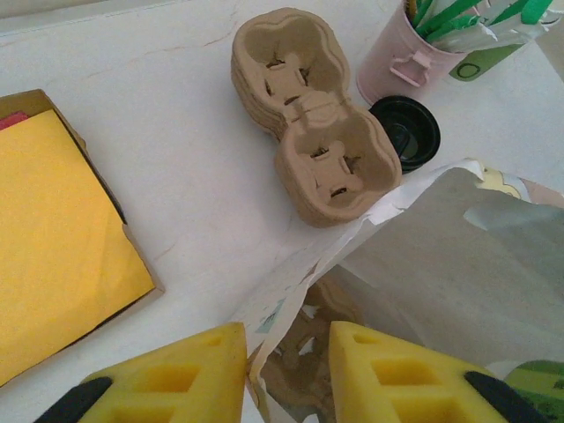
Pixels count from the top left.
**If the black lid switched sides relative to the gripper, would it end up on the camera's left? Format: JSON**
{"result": "yes"}

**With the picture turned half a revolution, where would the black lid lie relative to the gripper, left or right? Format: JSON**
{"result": "left"}

